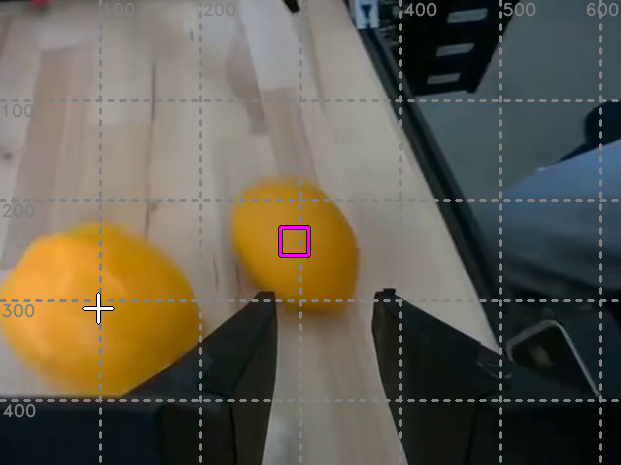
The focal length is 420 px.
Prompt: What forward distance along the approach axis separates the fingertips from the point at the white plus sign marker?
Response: 0.05 m

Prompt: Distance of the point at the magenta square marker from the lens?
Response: 0.21 m

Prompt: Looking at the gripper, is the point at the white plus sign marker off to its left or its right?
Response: left

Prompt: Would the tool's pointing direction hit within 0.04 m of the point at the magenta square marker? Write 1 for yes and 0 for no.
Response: 1

